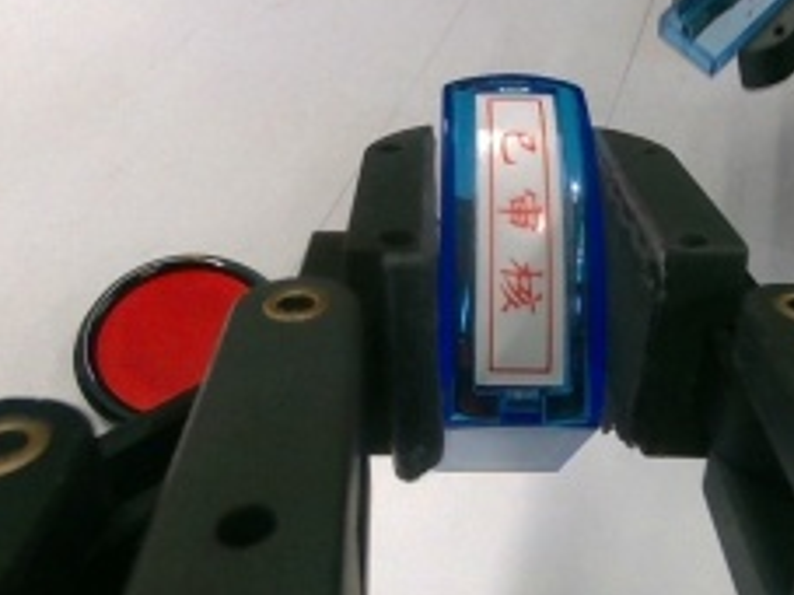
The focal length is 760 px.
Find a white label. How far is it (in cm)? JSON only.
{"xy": [515, 204], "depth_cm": 10.3}
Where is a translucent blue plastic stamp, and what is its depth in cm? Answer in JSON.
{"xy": [522, 299], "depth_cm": 10.0}
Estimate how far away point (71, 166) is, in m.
0.305
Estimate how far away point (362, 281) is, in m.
0.087
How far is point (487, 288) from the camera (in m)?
0.100
